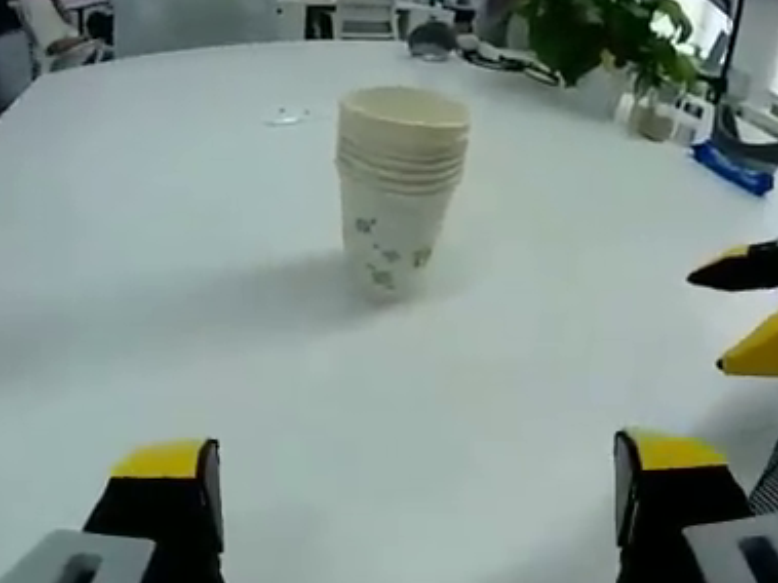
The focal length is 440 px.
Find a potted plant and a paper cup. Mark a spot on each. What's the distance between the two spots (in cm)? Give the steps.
Potted plant: at (596, 33), depth ~ 68.7 cm
Paper cup: at (391, 228), depth ~ 23.9 cm
Offset across the image ~ 51.4 cm
Depth offset = 68.7 - 23.9 = 44.8 cm
Straight-line distance = sqrt(offset across the image**2 + depth offset**2) = sqrt(51.4**2 + 44.8**2) = 68.2 cm
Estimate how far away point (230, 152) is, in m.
0.427
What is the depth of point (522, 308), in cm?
28.6
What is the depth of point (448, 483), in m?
0.177
